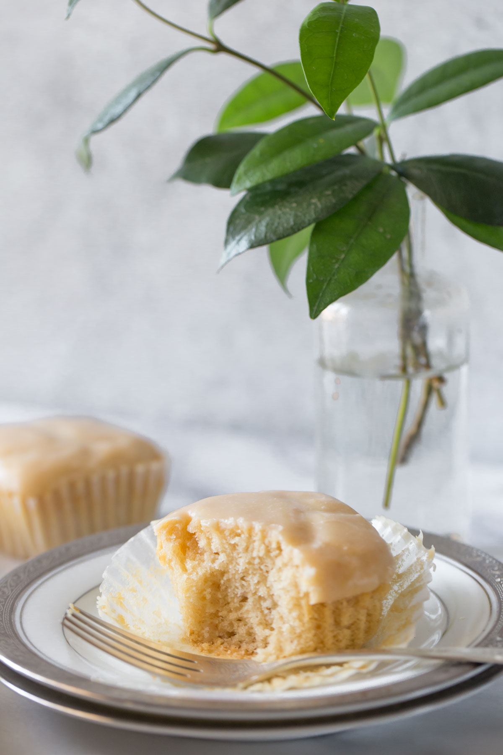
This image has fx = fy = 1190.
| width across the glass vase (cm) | 5.6 |
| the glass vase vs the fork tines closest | fork tines |
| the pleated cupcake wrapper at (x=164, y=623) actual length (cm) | 10.2 |
